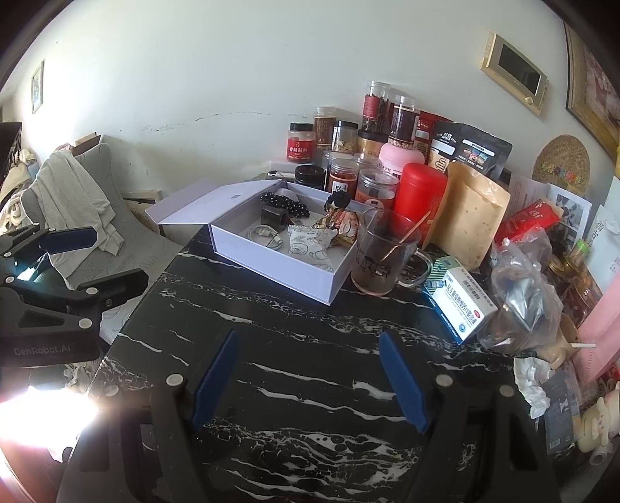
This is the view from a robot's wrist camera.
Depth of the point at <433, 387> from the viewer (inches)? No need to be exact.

3

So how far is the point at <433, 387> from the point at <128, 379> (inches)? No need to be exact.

13

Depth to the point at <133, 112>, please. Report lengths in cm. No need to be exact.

59

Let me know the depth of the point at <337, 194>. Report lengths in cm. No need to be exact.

43

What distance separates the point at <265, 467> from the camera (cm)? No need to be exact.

17

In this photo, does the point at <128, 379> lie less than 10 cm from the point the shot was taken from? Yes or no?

no

